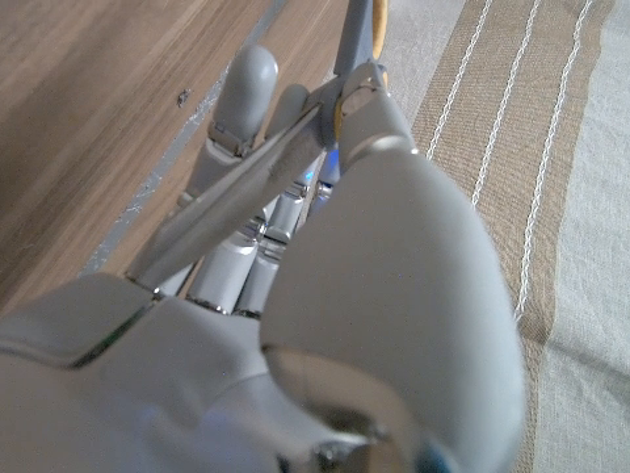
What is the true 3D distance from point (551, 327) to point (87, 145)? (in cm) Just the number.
67.0

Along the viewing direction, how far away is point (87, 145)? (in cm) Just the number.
19.6

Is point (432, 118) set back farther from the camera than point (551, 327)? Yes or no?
Yes

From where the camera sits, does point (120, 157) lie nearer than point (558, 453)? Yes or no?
Yes

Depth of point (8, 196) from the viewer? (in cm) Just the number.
16.0

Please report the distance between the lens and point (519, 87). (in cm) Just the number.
71.6

